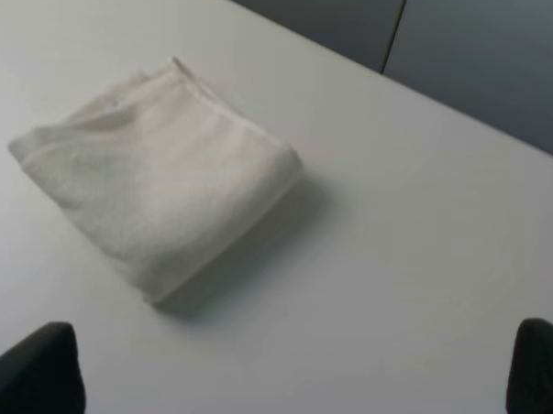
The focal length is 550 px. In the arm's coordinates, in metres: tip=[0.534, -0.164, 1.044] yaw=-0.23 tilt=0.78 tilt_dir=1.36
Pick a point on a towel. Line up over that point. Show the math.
Towel: pixel (155, 181)
Spot straight below the gripper: (284, 400)
Offset right in the image ≈ -0.100 m
Offset up in the image ≈ 0.159 m
Image right, in the arm's axes = (cos(yaw), sin(yaw)) = (cos(-0.23), sin(-0.23)) = (0.974, -0.228)
Image up, in the arm's axes = (-sin(yaw), cos(yaw)) = (0.228, 0.974)
Move = offset right * image right + offset up * image up = -0.100 * (0.974, -0.228) + 0.159 * (0.228, 0.974) = (-0.061, 0.178) m
Goal = tip + move = (0.534, -0.164) + (-0.061, 0.178) = (0.473, 0.014) m
Distance to move = sqrt((-0.061)^2 + 0.178^2) = 0.188 m
Lined up already (within 0.02 m)? 0.188 >= 0.02, so no
